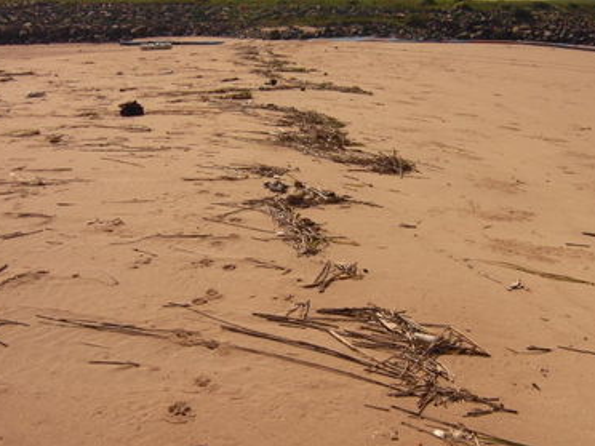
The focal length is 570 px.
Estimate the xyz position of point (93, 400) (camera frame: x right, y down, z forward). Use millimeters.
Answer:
(-1004, 879, 2850)

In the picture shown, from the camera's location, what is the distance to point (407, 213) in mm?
5202

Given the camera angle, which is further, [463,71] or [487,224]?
[463,71]

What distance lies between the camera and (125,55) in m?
16.8

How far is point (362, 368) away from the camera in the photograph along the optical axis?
10.2 ft

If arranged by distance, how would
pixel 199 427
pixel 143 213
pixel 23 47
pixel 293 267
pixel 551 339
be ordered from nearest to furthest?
pixel 199 427 < pixel 551 339 < pixel 293 267 < pixel 143 213 < pixel 23 47

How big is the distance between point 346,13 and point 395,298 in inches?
1079

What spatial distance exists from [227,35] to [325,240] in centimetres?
2016

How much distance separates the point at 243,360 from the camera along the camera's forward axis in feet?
10.3

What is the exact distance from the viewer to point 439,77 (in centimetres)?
1359

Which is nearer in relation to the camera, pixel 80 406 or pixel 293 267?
pixel 80 406

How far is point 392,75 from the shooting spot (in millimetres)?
13524

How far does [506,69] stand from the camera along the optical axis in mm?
15451

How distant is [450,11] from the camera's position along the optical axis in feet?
88.5

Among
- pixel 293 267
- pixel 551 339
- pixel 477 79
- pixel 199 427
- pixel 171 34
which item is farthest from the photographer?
pixel 171 34

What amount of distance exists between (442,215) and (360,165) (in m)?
1.45

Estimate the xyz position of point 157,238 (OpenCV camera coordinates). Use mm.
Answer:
(-1069, 126, 4445)

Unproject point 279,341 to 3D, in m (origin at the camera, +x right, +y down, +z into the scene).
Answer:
(-0.10, 0.69, 3.29)

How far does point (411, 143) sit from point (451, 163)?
90 cm

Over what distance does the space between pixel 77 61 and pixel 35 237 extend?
12.0 meters

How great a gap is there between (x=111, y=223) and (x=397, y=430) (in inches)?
119

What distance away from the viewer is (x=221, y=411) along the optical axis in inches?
109
